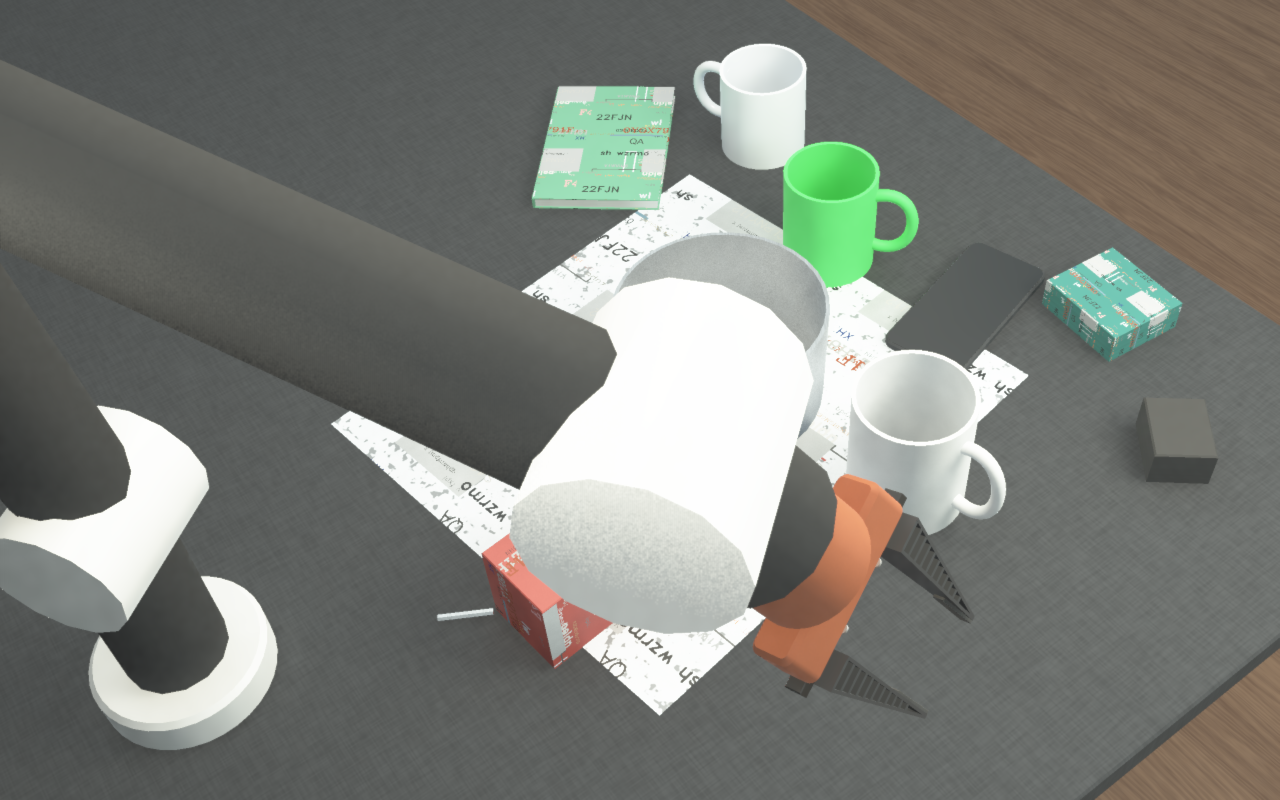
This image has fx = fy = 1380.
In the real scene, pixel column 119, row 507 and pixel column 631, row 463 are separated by 45 centimeters, point to point.
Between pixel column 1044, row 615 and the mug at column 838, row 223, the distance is 37 centimeters.
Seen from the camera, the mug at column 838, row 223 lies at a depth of 115 centimeters.
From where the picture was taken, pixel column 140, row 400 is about 118 centimeters away.
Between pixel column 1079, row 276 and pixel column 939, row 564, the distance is 57 centimeters.
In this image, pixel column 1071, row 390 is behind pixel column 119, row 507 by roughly 30 centimeters.
